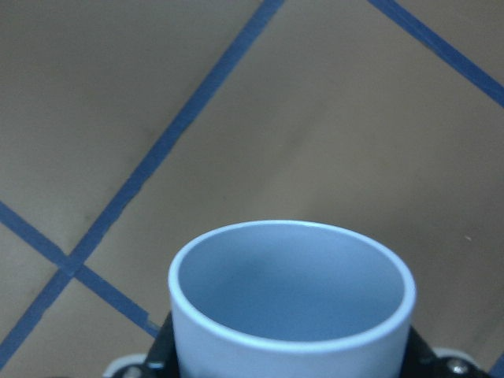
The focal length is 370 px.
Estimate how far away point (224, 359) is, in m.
0.11
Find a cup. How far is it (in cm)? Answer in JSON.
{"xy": [277, 298], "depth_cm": 16.1}
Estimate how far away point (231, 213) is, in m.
0.22
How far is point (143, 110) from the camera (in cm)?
22.0
